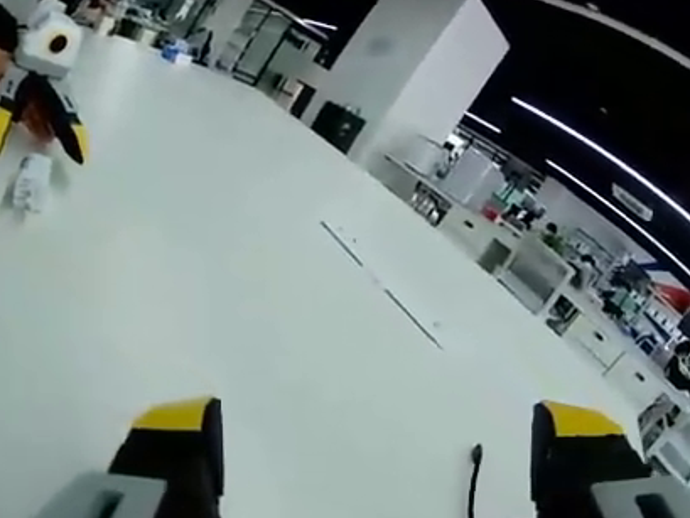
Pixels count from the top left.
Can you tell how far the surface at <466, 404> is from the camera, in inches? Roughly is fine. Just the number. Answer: 14
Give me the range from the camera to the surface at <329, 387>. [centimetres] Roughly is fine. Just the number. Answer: 28
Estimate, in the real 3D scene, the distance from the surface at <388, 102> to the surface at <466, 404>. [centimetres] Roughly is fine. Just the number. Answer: 296
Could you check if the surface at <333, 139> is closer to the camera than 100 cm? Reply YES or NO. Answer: NO
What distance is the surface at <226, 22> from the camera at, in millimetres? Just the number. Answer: 4722
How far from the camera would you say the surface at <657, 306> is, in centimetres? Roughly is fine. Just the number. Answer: 384
